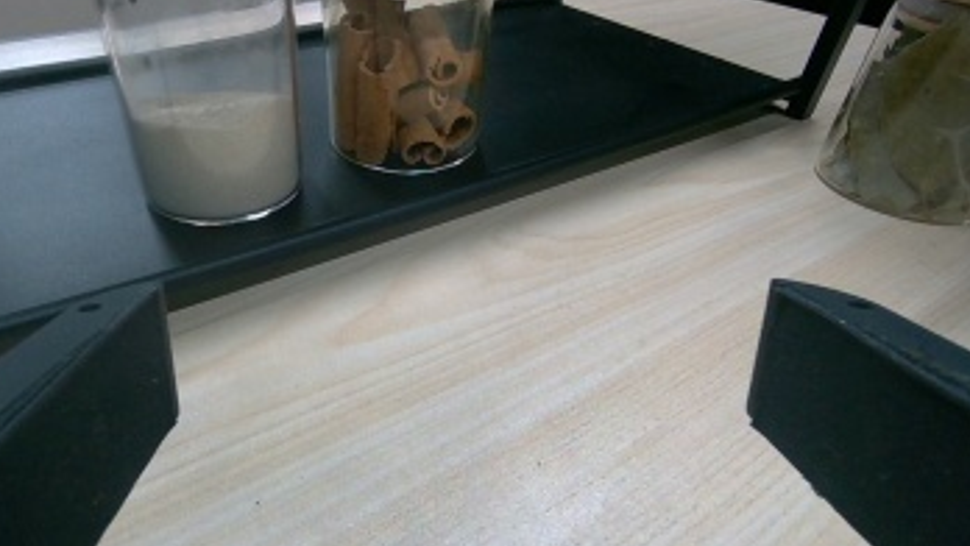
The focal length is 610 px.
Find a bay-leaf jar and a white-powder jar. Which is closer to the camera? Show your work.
Bay-leaf jar: pixel (924, 96), depth ≈ 22.8 cm
White-powder jar: pixel (199, 71), depth ≈ 17.9 cm
Depths: 17.9 < 22.8
Closer: white-powder jar
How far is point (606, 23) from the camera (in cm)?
41.2
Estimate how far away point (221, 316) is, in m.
0.186
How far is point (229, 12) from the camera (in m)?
0.173
